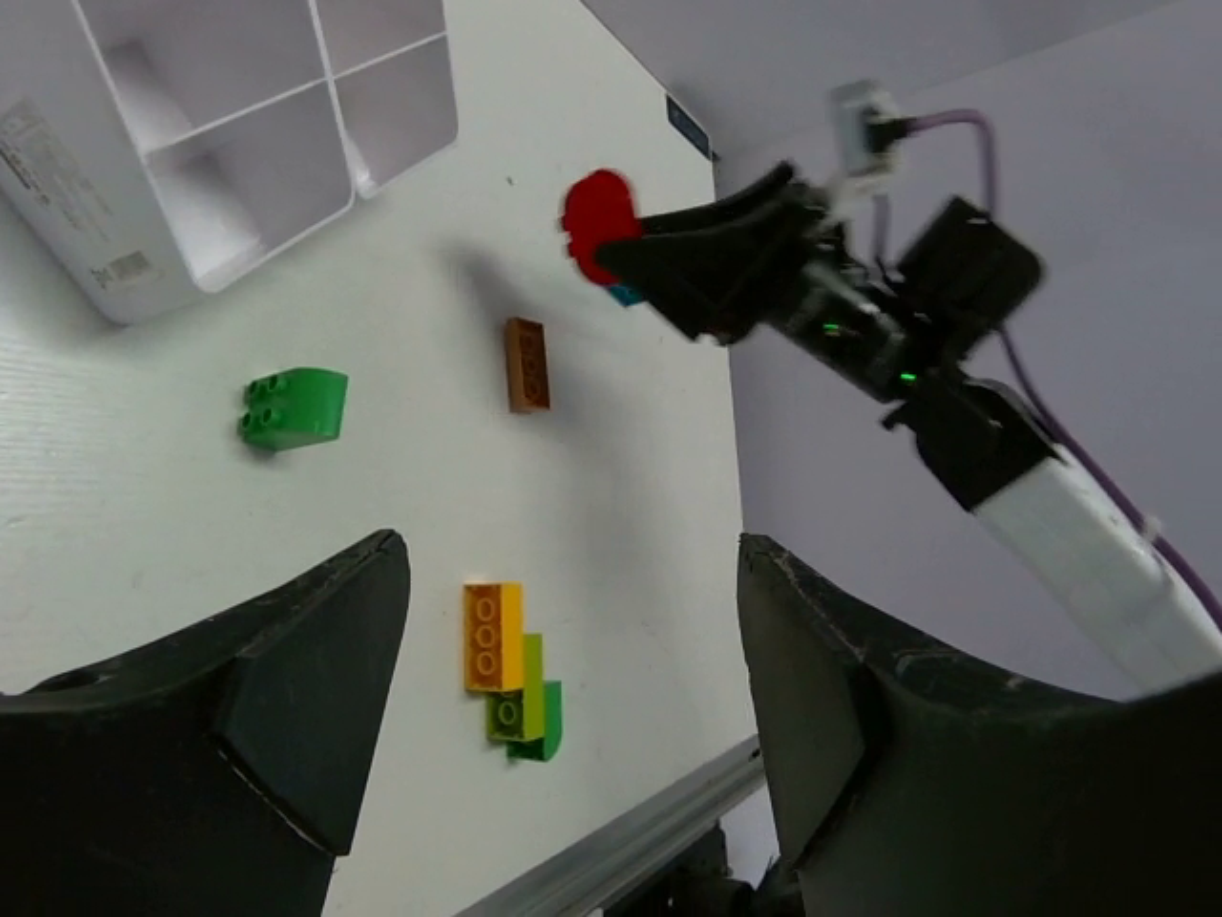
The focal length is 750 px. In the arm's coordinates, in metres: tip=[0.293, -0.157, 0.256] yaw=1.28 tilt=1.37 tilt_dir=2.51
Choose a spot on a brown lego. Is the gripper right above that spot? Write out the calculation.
Brown lego: at (524, 335)
Where the gripper would land: (23, 607)
Gap right in the image: about 0.255 m
Gap up in the image: about 0.211 m
Image right, in the arm's axes = (cos(yaw), sin(yaw)) = (cos(1.28), sin(1.28)) = (0.287, 0.958)
Image up, in the arm's axes = (-sin(yaw), cos(yaw)) = (-0.958, 0.287)
Move = gap right * image right + gap up * image up = 0.255 * (0.287, 0.958) + 0.211 * (-0.958, 0.287) = (-0.129, 0.305) m
New position = tip + move = (0.293, -0.157) + (-0.129, 0.305) = (0.164, 0.148) m
Length of the move = sqrt((-0.129)^2 + 0.305^2) = 0.331 m
Lined up (within 0.02 m)? 0.331 >= 0.02, so no
